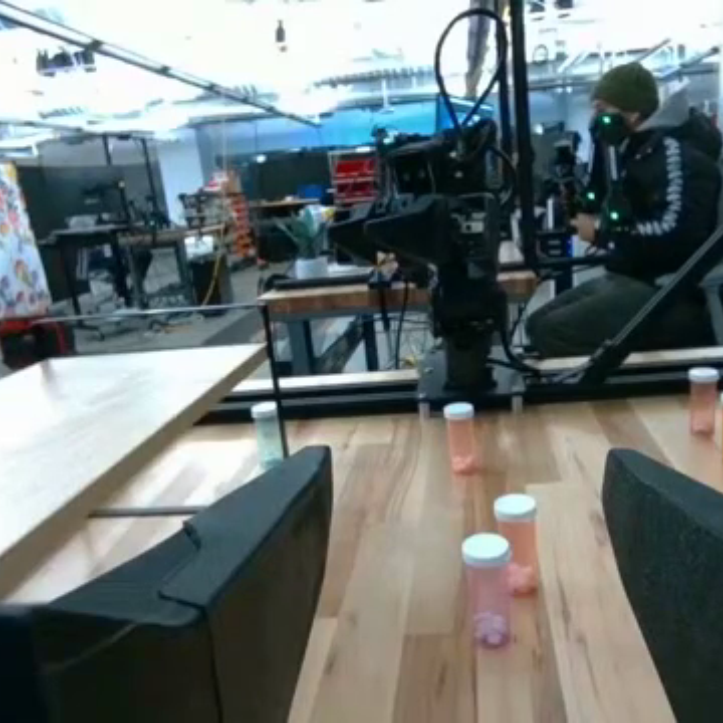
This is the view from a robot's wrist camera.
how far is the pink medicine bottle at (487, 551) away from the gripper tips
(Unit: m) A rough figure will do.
Approximately 0.26 m
